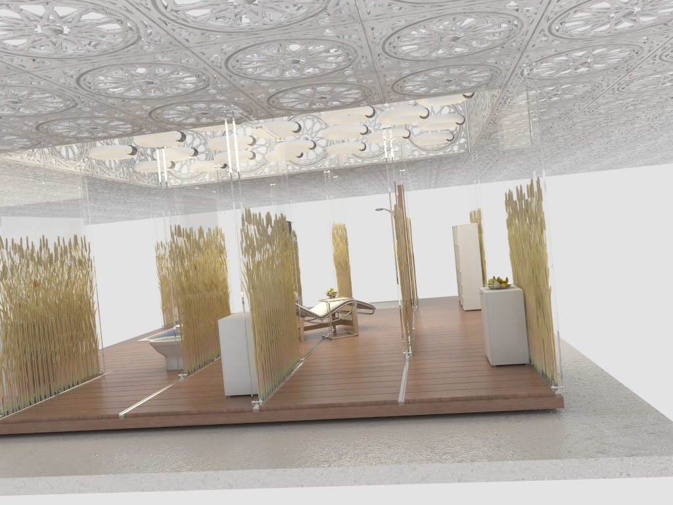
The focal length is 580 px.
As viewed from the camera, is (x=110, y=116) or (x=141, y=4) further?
(x=110, y=116)

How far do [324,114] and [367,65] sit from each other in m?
2.85

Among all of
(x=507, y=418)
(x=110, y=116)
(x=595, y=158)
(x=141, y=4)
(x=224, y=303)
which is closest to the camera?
(x=141, y=4)

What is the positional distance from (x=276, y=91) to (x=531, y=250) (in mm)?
2701

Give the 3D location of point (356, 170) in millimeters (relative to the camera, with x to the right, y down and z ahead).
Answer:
(412, -1684, 11992)

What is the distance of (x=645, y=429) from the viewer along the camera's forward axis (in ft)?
13.4

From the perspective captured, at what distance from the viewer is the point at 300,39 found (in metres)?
4.11

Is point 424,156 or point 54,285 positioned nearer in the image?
point 54,285

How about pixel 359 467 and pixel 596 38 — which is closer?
pixel 359 467

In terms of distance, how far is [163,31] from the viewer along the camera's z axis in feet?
12.3

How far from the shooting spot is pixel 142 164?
10302mm

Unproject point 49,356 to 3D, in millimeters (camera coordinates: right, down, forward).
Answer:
(-3034, 1102, 6163)

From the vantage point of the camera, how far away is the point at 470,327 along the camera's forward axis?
8.20 m

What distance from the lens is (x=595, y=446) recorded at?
3.86 metres

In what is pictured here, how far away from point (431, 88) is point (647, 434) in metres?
3.61

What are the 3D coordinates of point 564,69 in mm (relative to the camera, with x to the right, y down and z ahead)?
(2199, -1763, 5613)

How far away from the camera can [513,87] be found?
203 inches

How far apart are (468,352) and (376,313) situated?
14.3 feet

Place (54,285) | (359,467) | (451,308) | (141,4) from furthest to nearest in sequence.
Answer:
(451,308)
(54,285)
(359,467)
(141,4)

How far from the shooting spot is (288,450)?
14.2 ft

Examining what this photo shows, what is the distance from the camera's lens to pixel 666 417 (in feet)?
14.1

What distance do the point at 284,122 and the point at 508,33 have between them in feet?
13.9

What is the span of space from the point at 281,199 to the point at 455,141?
5531 mm
